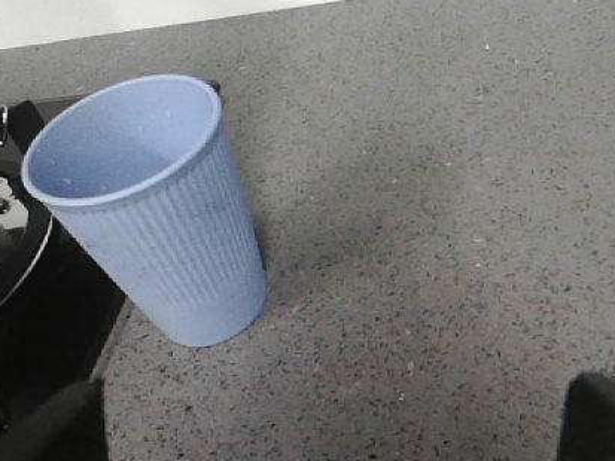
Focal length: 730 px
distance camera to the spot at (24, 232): 16.9 inches
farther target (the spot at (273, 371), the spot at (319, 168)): the spot at (319, 168)
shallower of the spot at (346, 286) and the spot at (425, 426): the spot at (425, 426)
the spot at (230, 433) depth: 12.1 inches
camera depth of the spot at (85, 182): 12.8 inches
